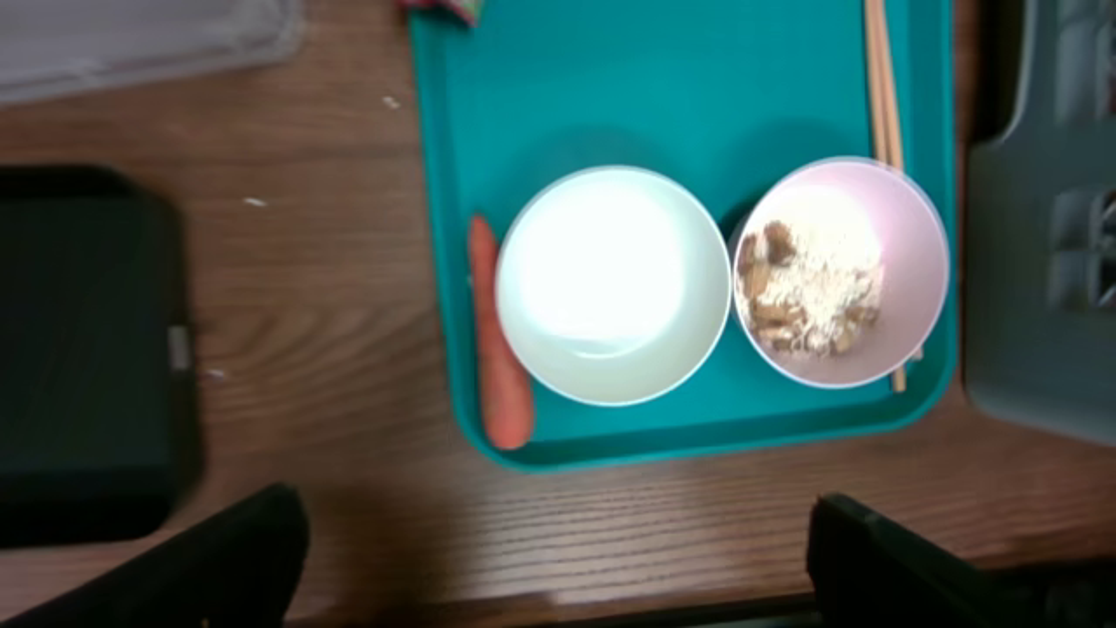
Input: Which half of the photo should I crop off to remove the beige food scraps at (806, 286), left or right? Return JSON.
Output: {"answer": "right"}
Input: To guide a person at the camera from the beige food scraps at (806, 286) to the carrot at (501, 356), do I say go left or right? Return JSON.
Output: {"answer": "left"}
